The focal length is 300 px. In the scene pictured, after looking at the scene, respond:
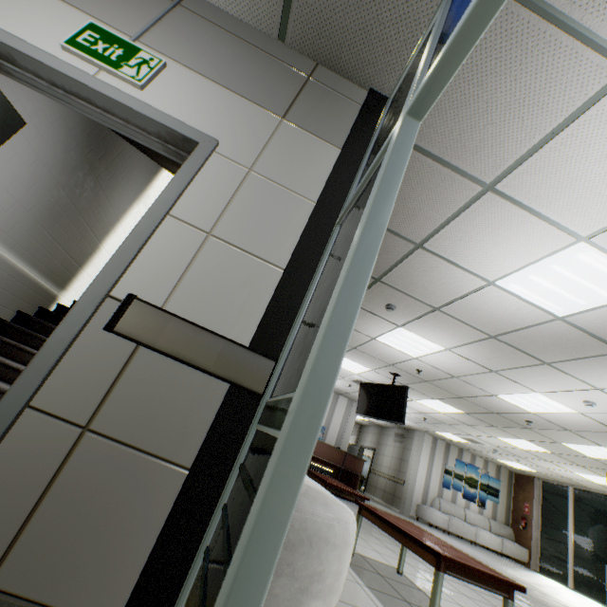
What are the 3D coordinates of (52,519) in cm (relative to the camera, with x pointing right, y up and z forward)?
(-88, -76, 107)

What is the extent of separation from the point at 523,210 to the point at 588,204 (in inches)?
16.7

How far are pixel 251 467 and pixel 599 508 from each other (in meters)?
15.8

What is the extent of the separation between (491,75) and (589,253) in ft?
6.38

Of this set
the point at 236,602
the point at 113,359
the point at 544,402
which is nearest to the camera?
the point at 236,602

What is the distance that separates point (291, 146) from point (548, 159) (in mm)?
1922

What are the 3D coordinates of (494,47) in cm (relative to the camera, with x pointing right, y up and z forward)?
(115, 154, 183)

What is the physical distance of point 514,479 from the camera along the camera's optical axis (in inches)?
538

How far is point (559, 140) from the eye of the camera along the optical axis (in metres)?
2.12

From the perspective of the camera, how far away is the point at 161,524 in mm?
1141

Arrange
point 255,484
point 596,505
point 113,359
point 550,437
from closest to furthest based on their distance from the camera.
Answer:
point 255,484 → point 113,359 → point 550,437 → point 596,505

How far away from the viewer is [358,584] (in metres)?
2.67

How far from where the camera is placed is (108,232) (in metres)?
5.10

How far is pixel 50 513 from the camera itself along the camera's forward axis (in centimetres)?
107

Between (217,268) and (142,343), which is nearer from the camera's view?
(142,343)

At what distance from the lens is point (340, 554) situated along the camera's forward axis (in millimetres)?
1597

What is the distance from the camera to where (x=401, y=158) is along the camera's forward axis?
1012mm

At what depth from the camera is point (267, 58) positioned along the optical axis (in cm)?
213

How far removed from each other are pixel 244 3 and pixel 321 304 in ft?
7.64

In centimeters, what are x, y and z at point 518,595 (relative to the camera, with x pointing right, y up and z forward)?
(374, -508, 529)

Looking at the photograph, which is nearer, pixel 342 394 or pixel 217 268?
pixel 217 268

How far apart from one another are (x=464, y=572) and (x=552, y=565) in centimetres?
1406

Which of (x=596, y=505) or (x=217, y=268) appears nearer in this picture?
(x=217, y=268)
